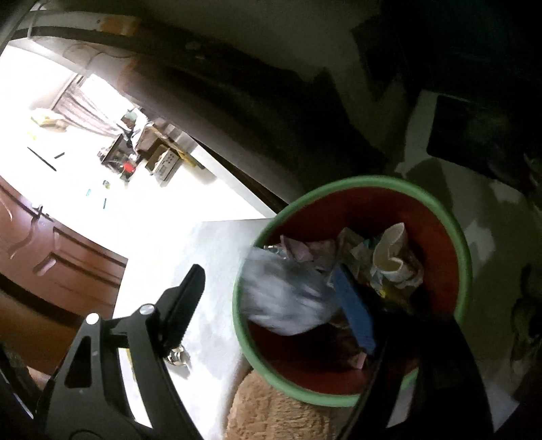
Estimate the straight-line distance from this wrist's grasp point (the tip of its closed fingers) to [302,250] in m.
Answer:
0.11

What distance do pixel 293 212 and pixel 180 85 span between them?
199 millimetres

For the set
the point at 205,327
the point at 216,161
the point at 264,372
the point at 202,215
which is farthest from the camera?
the point at 202,215

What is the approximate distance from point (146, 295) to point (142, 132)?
196.3 cm

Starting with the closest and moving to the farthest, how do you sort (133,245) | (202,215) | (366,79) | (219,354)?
(219,354)
(366,79)
(202,215)
(133,245)

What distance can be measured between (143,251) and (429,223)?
0.63 meters

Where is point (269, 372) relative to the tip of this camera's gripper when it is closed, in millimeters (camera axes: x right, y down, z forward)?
(-1, 104, 15)

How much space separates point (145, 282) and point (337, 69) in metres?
0.66

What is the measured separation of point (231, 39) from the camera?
19.5 cm

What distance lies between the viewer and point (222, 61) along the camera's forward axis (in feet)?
0.65

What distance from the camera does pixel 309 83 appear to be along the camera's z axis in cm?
30.8

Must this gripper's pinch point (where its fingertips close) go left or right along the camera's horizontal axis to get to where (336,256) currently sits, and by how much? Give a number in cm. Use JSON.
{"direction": "right", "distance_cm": 8.5}

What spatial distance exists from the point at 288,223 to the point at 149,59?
253 mm

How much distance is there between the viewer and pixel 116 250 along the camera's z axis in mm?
1342

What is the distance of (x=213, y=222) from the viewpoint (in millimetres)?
372

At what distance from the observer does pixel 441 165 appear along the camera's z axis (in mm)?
553

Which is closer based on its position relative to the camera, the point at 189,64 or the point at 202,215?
the point at 189,64

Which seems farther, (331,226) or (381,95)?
(381,95)

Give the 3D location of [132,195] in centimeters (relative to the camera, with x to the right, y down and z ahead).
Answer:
(-203.4, -27.1, 259.8)

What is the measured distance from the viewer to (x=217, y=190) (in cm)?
128.5

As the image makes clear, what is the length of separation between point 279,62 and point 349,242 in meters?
0.28

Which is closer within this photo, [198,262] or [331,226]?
[331,226]

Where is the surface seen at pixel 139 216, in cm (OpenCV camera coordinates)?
(-142.7, 3.4, 196.7)

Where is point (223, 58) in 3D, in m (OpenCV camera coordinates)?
(-0.056, -0.189, 0.197)

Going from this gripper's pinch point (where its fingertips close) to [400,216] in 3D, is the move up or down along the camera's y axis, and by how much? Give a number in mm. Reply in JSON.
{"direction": "up", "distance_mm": 33}

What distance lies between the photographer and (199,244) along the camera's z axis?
14.40 inches

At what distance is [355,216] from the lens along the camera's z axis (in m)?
0.26
